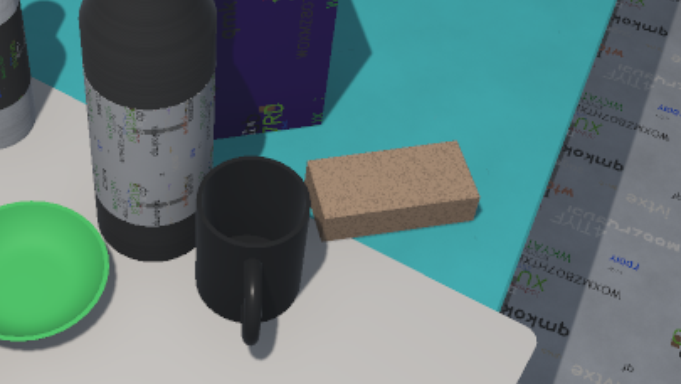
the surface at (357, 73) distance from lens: 89.1 centimeters
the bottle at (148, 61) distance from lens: 62.3 centimeters
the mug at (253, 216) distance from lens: 77.0 centimeters
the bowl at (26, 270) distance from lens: 75.2 centimeters
